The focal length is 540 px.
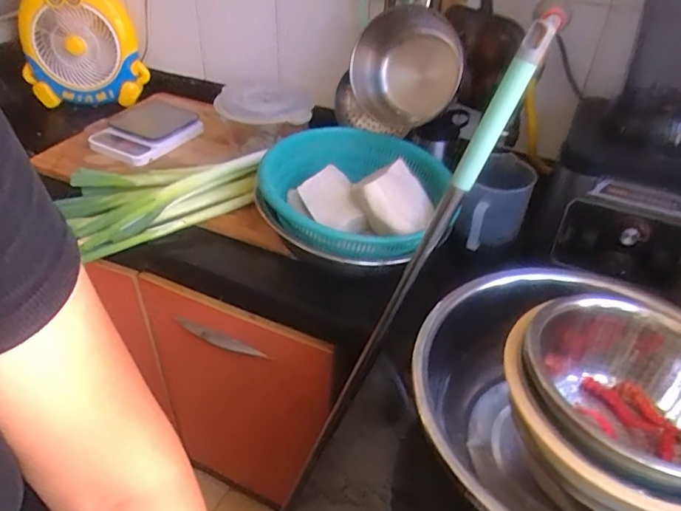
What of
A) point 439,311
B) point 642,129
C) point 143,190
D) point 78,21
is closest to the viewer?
point 439,311

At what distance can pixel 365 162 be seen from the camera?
0.92m

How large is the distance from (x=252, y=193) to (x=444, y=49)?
0.39m

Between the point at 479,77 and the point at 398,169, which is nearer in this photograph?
the point at 398,169

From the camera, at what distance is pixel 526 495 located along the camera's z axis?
1.861ft

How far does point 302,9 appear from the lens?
3.452 ft

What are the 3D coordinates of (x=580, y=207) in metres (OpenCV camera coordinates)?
(0.341, -0.068, 0.763)

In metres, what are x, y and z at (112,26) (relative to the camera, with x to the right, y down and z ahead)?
(-0.489, -0.490, 1.153)

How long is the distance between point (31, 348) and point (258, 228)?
0.64 meters

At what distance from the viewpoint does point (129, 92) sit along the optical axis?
1.20 metres

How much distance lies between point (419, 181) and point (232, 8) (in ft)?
1.95

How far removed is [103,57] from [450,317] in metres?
0.98

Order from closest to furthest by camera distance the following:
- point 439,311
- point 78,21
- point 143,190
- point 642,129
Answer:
1. point 439,311
2. point 642,129
3. point 143,190
4. point 78,21

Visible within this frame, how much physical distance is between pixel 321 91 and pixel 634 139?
23.72 inches

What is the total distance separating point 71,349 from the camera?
0.803ft

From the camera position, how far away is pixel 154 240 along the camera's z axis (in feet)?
2.89

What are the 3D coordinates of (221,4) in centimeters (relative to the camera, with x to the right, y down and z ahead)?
(-25.1, -52.9, 113.2)

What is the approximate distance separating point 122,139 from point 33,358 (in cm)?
90.7

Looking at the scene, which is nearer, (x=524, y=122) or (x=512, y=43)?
(x=512, y=43)

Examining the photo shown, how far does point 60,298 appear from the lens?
0.24m

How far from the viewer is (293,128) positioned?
3.130ft

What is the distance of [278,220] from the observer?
74.8 cm
